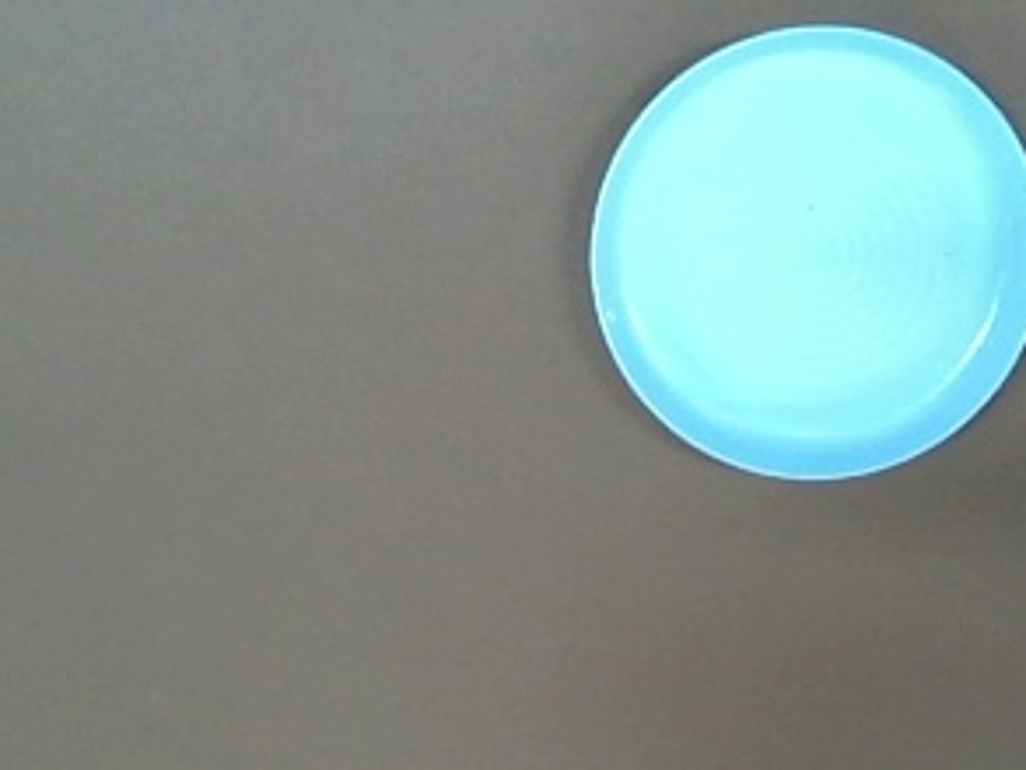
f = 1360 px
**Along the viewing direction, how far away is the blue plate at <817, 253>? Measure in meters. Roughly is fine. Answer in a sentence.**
The blue plate at <817, 253> has a depth from the camera of 0.57 meters.

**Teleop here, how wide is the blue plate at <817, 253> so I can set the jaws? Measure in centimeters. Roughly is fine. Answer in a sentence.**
The width across the blue plate at <817, 253> works out to 19 centimeters.

